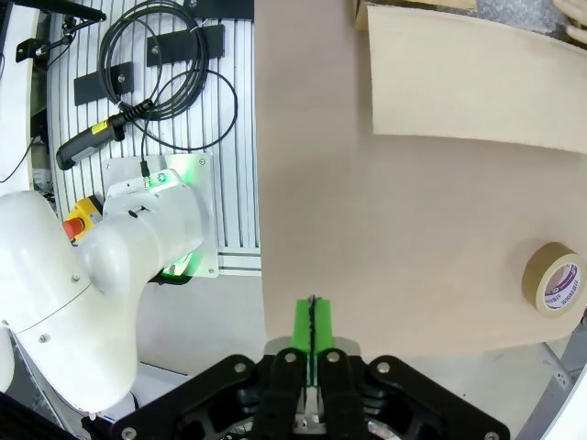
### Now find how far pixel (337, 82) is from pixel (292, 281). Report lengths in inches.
10.8

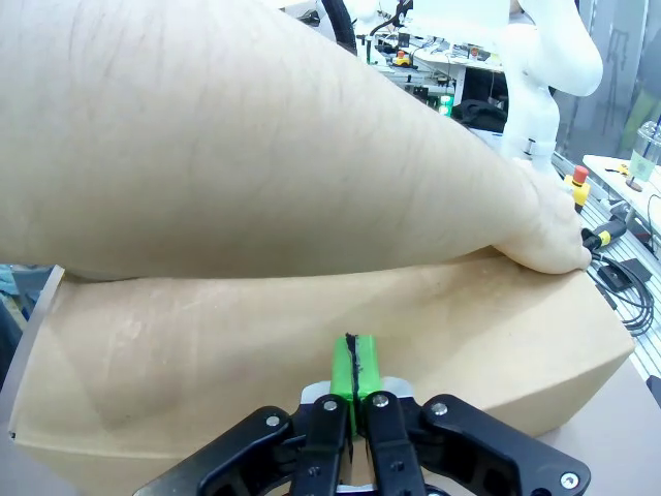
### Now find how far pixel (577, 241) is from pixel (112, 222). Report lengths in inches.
10.2

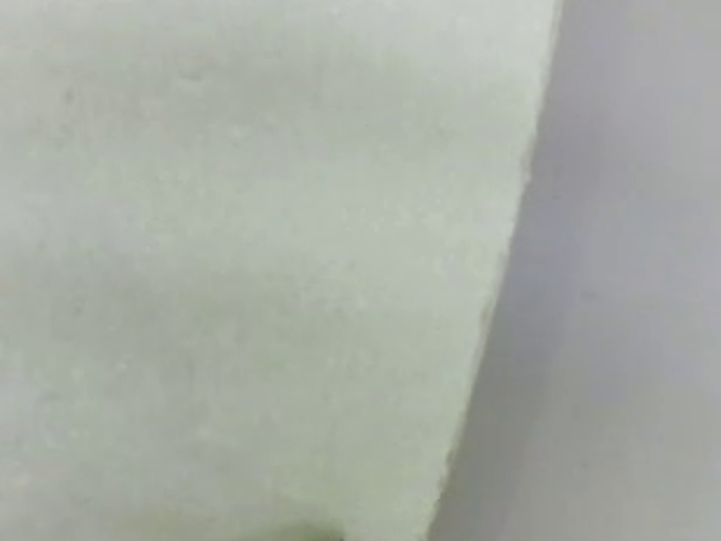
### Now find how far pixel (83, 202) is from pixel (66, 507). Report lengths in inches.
1.9

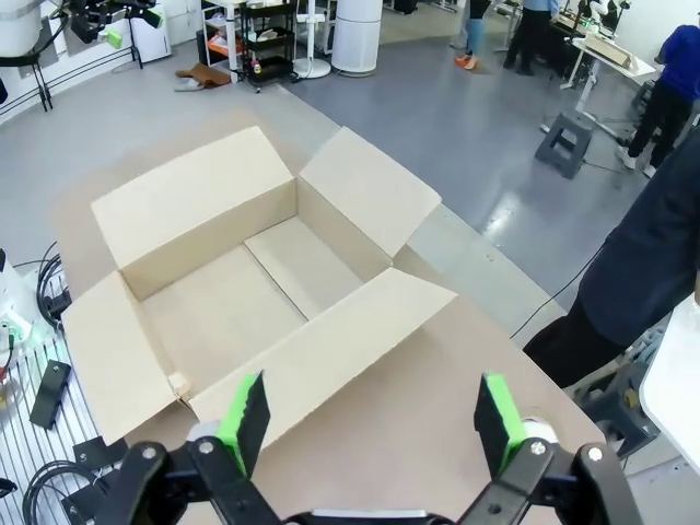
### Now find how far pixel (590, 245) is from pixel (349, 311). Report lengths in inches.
84.2

